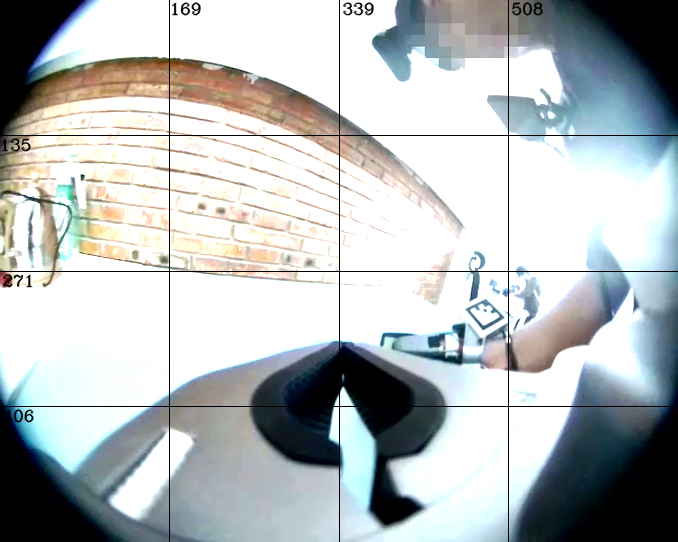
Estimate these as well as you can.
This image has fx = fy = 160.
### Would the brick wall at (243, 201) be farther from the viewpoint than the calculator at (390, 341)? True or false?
true

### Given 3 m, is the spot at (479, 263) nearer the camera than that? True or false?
true

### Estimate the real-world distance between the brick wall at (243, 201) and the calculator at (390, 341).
0.543 m

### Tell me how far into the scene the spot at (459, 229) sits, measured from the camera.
1.356 m

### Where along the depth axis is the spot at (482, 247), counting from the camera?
1.412 m

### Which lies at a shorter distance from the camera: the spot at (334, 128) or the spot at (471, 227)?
the spot at (334, 128)

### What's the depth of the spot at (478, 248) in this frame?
1.323 m

